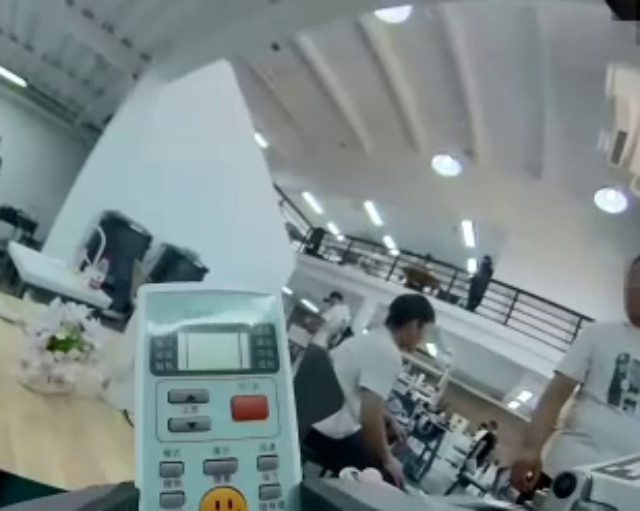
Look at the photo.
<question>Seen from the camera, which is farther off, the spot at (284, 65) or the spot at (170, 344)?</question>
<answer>The spot at (284, 65)</answer>
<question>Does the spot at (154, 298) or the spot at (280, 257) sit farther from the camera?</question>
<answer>The spot at (280, 257)</answer>
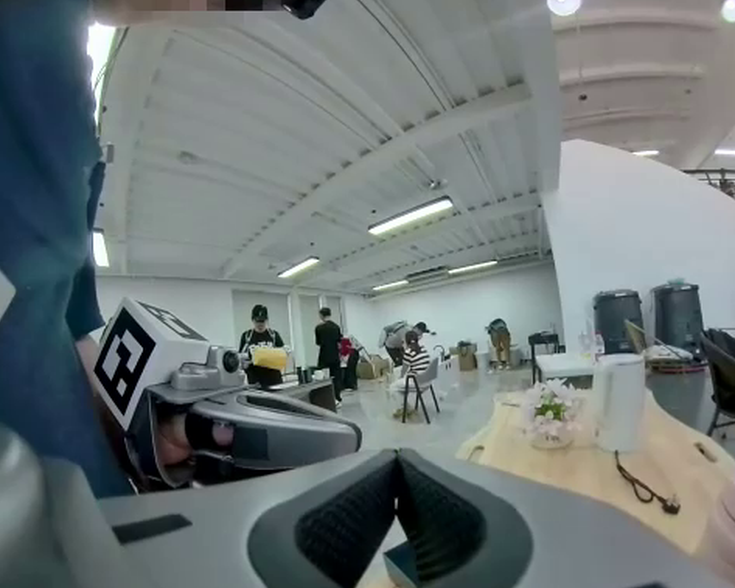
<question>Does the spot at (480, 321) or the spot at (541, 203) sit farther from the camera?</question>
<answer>The spot at (480, 321)</answer>
